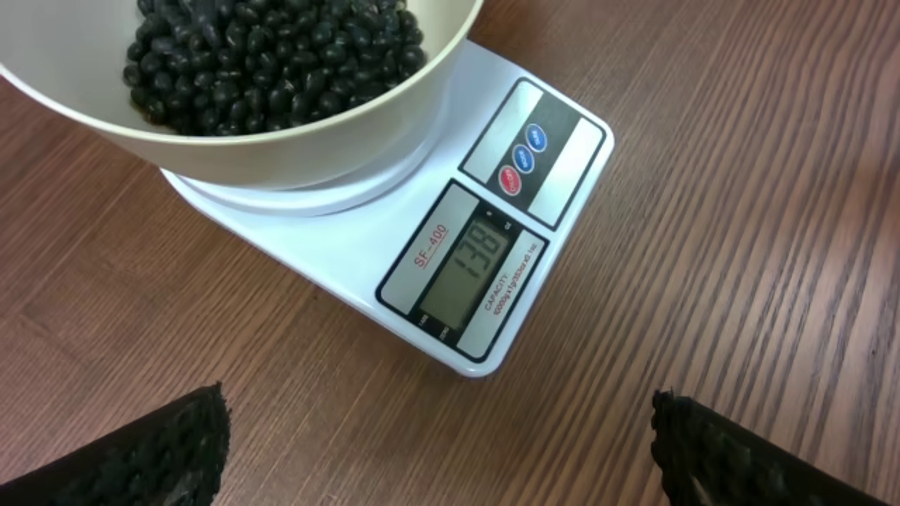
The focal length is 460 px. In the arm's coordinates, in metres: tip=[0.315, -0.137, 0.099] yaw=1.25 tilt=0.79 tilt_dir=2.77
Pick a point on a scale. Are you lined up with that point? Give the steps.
Scale: pixel (429, 236)
Going straight down, the gripper lands at: (435, 415)
Error right in the image ≈ -0.005 m
Error up in the image ≈ 0.076 m
Image right, in the arm's axes = (cos(yaw), sin(yaw)) = (cos(1.25), sin(1.25)) = (0.315, 0.949)
Image up, in the arm's axes = (-sin(yaw), cos(yaw)) = (-0.949, 0.315)
Move = error right × image right + error up × image up = -0.005 × (0.315, 0.949) + 0.076 × (-0.949, 0.315) = (-0.074, 0.019) m
New position = tip + move = (0.315, -0.137) + (-0.074, 0.019) = (0.241, -0.118) m
Length of the move = √((-0.074)² + 0.019²) = 0.076 m
Lined up (within 0.02 m)? 0.076 ≥ 0.02, so no
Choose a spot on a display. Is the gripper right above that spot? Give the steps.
Display: pixel (480, 252)
Going straight down, the gripper lands at: (435, 415)
Error right in the image ≈ 0.018 m
Error up in the image ≈ 0.071 m
Image right, in the arm's axes = (cos(yaw), sin(yaw)) = (cos(1.25), sin(1.25)) = (0.315, 0.949)
Image up, in the arm's axes = (-sin(yaw), cos(yaw)) = (-0.949, 0.315)
Move = error right × image right + error up × image up = 0.018 × (0.315, 0.949) + 0.071 × (-0.949, 0.315) = (-0.062, 0.039) m
New position = tip + move = (0.315, -0.137) + (-0.062, 0.039) = (0.253, -0.098) m
Length of the move = √((-0.062)² + 0.039²) = 0.073 m
Lined up (within 0.02 m)? 0.073 ≥ 0.02, so no
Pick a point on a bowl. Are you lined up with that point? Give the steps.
Bowl: pixel (66, 37)
Going straight down, the gripper lands at: (435, 415)
Error right in the image ≈ -0.142 m
Error up in the image ≈ 0.131 m
Image right, in the arm's axes = (cos(yaw), sin(yaw)) = (cos(1.25), sin(1.25)) = (0.315, 0.949)
Image up, in the arm's axes = (-sin(yaw), cos(yaw)) = (-0.949, 0.315)
Move = error right × image right + error up × image up = -0.142 × (0.315, 0.949) + 0.131 × (-0.949, 0.315) = (-0.169, -0.093) m
New position = tip + move = (0.315, -0.137) + (-0.169, -0.093) = (0.146, -0.230) m
Length of the move = √((-0.169)² + (-0.093)²) = 0.193 m
Lined up (within 0.02 m)? 0.193 ≥ 0.02, so no
